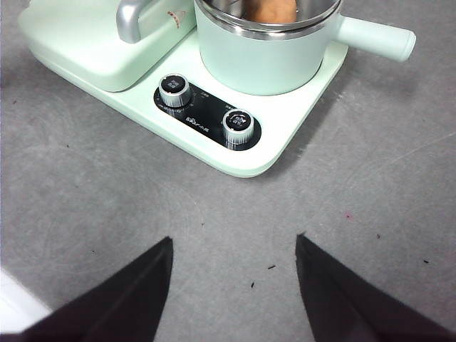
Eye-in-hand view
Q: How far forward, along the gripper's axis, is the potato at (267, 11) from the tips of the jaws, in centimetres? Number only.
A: 26.1
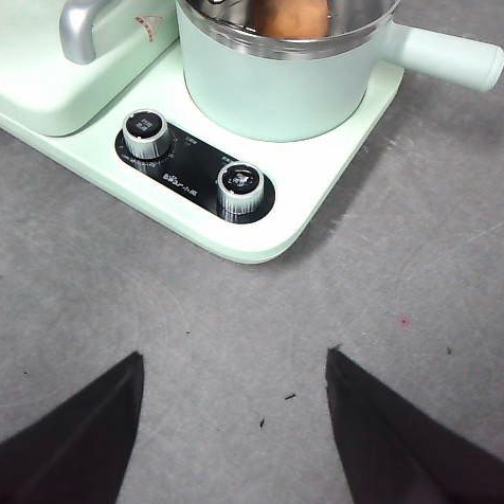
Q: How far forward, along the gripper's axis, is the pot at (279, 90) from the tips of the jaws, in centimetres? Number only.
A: 24.0
